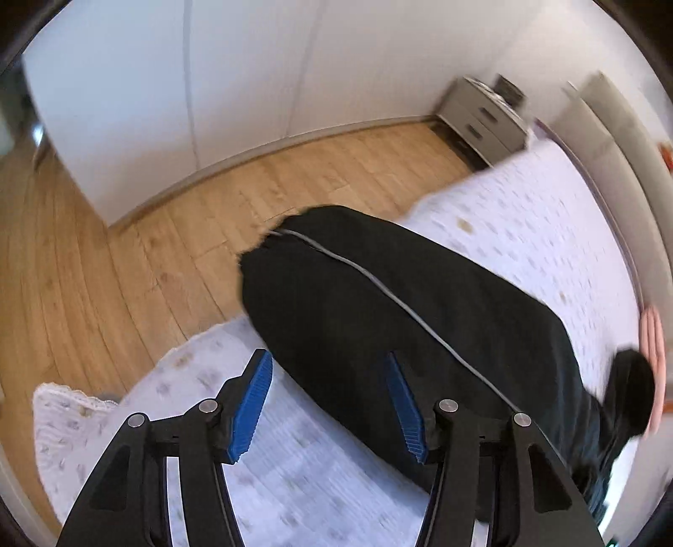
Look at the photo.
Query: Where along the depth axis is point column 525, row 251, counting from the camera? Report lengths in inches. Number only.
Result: 11.7
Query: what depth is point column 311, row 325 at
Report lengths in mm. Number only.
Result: 185
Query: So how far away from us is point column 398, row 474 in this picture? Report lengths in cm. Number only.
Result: 15.5
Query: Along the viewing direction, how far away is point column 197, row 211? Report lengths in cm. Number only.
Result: 78.8
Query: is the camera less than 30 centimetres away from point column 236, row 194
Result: no
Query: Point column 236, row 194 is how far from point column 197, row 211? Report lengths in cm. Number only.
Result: 15.3
